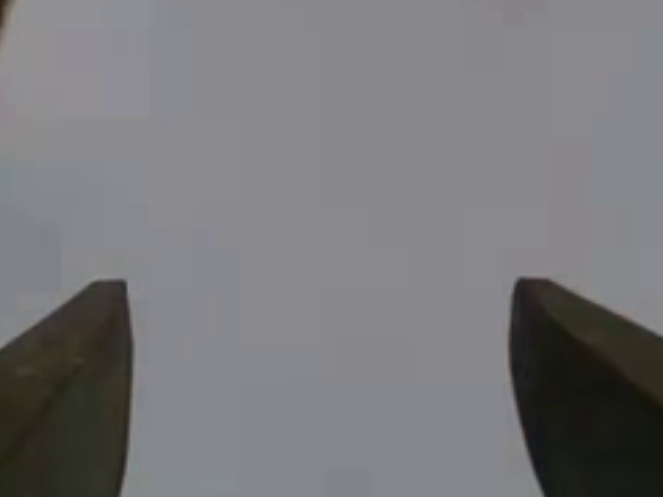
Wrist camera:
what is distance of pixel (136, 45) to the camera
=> 395 millimeters
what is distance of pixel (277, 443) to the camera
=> 327 millimeters
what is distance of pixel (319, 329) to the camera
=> 343 millimeters
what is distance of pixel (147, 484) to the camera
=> 321 millimeters
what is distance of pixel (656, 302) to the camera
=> 347 millimeters
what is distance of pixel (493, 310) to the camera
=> 346 millimeters
